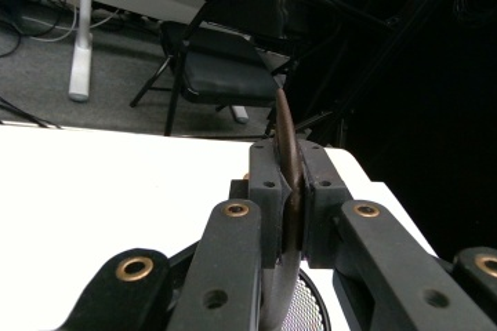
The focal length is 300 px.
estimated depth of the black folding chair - 101 cm
